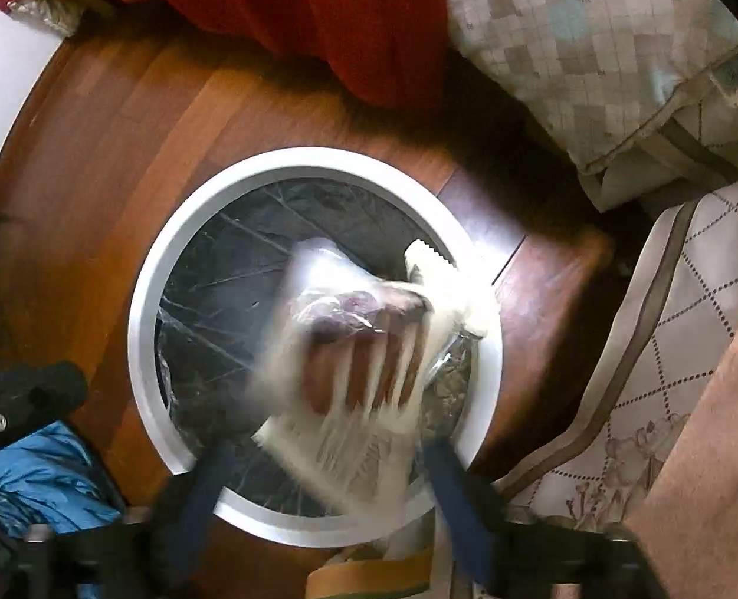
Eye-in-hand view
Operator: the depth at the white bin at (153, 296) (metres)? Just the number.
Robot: 0.233
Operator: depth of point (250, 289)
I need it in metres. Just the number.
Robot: 0.333
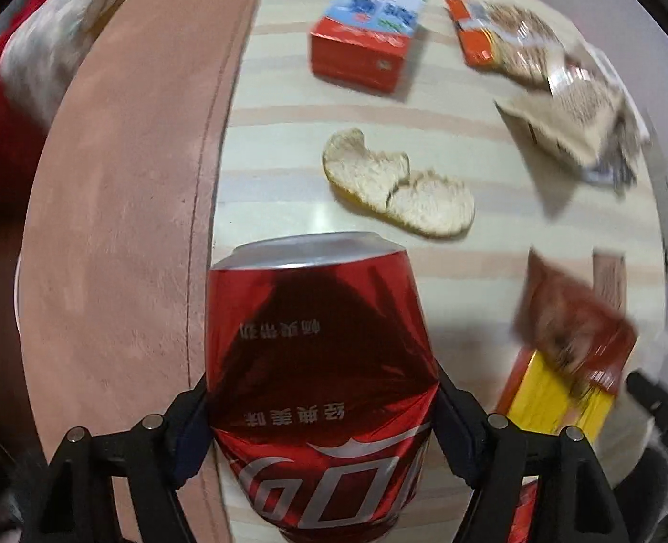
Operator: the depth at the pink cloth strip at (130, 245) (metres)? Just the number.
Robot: 0.149
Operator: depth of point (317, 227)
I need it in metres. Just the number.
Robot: 0.152
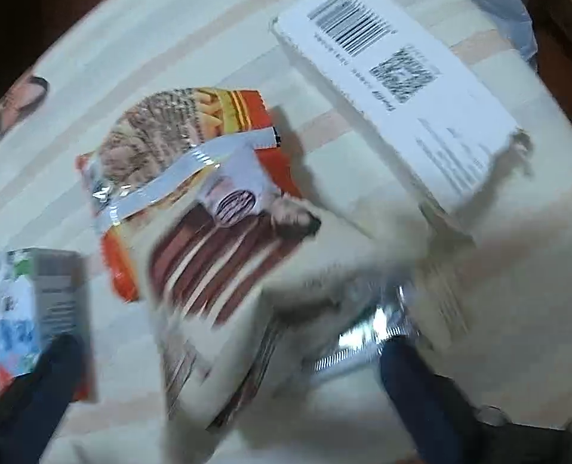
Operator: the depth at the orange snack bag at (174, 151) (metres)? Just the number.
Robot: 0.139
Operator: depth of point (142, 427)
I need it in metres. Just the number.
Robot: 0.164
